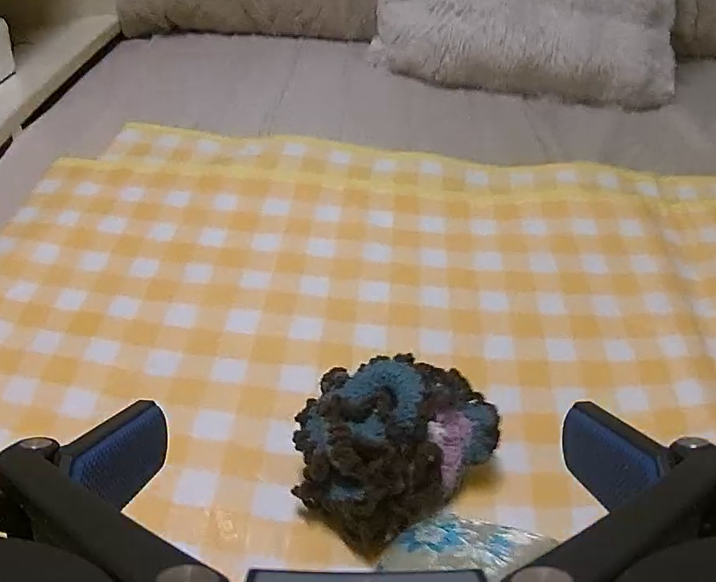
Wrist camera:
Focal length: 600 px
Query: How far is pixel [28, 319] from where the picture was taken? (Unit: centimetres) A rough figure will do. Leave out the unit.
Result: 34
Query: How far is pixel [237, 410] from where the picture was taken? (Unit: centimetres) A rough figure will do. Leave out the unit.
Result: 31
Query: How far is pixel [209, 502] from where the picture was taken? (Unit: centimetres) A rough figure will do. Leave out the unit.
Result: 27
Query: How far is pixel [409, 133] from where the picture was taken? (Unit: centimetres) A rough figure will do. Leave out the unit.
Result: 56
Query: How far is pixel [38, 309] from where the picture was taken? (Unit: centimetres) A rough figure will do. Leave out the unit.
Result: 35
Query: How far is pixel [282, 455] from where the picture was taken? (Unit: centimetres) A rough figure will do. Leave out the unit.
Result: 29
